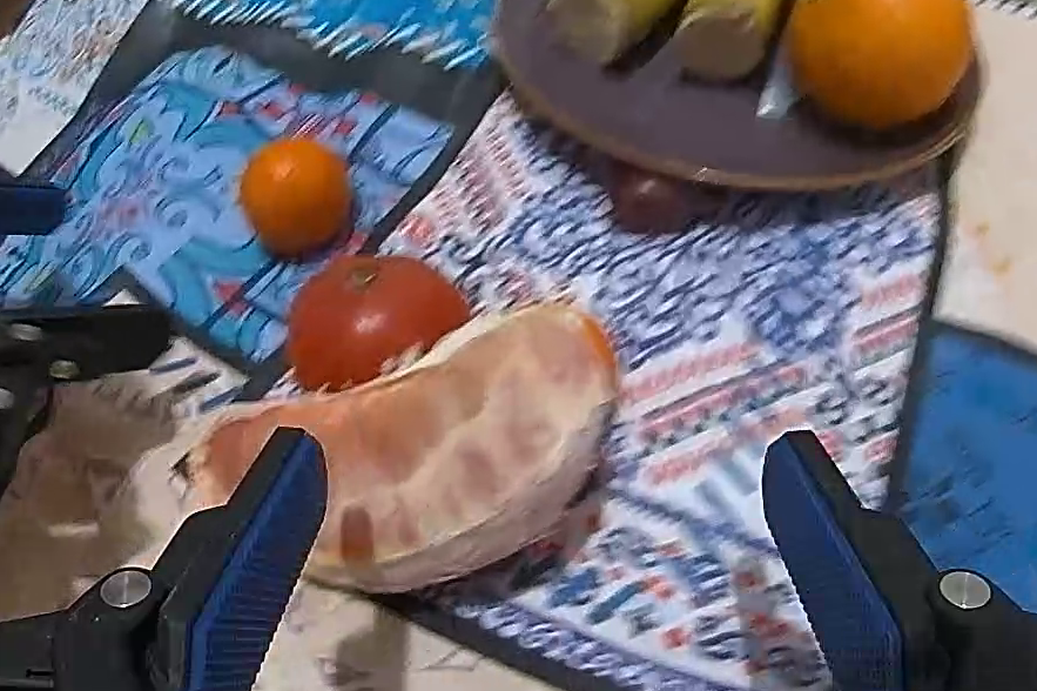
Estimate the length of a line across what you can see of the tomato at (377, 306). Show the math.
True size ~ 4.3 cm
Opposite edges: (287, 352), (441, 275)
Apparent size = sqrt((441 - 287)**2 + (352 - 275)**2) = 172 px
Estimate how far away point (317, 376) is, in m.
0.164
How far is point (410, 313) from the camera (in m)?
0.164
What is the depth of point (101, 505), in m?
0.159
